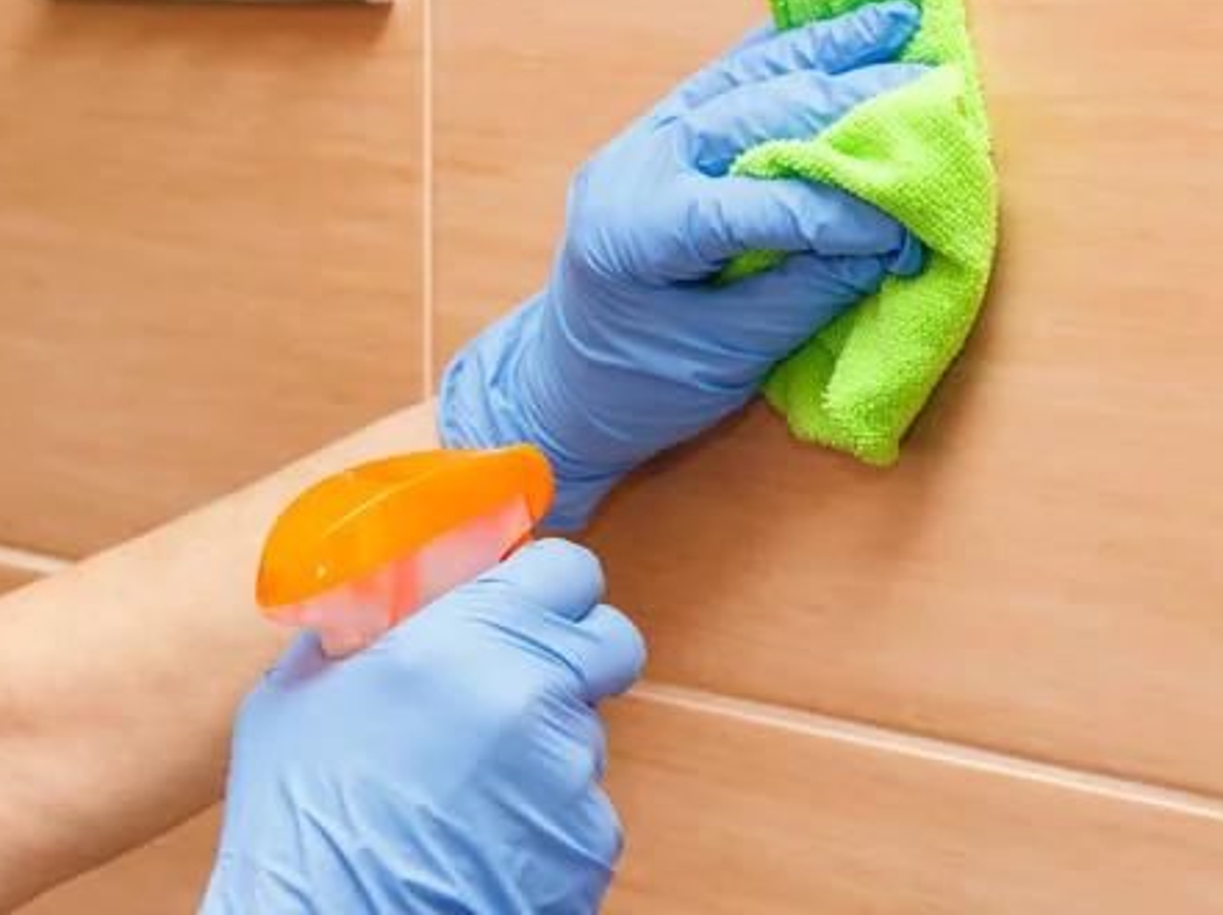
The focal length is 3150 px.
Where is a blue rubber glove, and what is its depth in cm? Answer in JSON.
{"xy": [669, 242], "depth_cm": 97.4}
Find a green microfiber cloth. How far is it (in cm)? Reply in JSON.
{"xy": [886, 170], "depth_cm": 95.6}
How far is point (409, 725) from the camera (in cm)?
92.6
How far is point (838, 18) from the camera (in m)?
0.992
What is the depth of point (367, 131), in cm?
115.1
